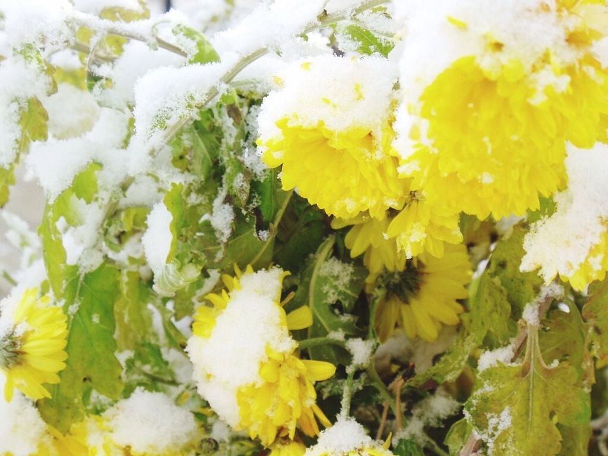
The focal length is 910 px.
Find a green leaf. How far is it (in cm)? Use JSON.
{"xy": [86, 346], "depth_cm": 31.8}
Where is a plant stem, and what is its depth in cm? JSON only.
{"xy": [347, 394], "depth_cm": 30.1}
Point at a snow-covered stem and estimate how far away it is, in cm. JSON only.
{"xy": [123, 31], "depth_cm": 30.9}
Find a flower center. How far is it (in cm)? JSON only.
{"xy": [404, 281], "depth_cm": 33.2}
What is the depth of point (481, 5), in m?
0.209
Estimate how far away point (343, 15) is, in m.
0.264
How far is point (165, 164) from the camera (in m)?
0.317
